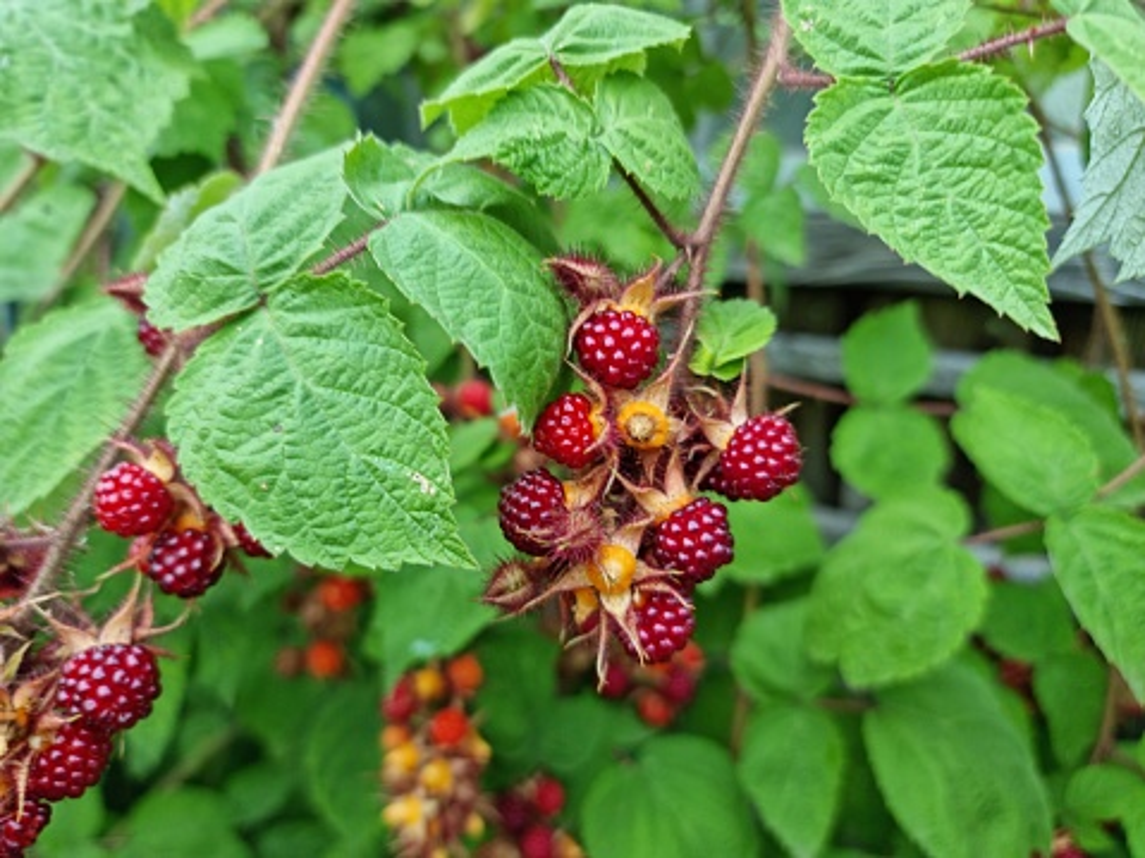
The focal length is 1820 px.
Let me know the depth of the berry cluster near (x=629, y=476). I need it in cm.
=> 22.6 cm or so.
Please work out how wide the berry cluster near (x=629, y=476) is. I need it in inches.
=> My estimate is 1.3 in.
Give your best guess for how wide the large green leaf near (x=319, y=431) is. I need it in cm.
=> My estimate is 4.1 cm.
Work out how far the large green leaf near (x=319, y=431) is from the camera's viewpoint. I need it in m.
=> Estimated at 0.229 m.
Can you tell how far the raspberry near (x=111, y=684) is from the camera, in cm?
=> I'd estimate 23.1 cm.
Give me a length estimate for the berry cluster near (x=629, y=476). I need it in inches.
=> Roughly 2.0 in.
